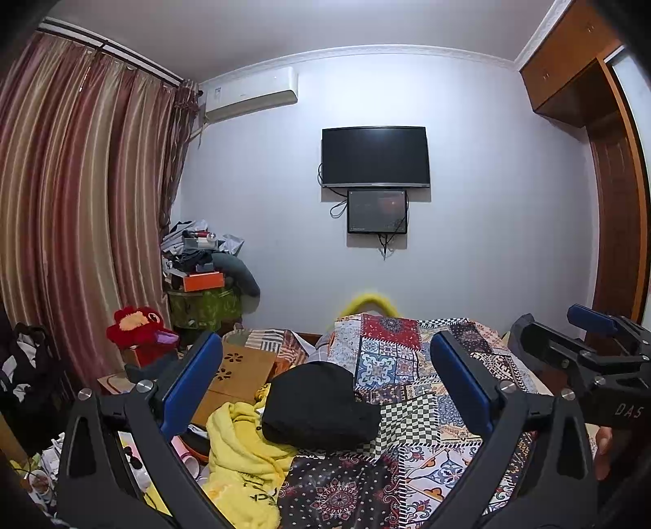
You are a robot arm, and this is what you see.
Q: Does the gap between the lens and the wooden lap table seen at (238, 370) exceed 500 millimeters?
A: Yes
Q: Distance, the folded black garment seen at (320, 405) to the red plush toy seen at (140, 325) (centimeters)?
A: 87.7 centimeters
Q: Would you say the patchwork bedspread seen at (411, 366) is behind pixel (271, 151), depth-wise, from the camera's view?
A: No
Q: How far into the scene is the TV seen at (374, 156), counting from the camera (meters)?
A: 1.537 meters
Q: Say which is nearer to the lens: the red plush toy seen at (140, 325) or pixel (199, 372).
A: Pixel (199, 372)
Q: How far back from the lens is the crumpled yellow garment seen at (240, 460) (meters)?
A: 0.366 meters
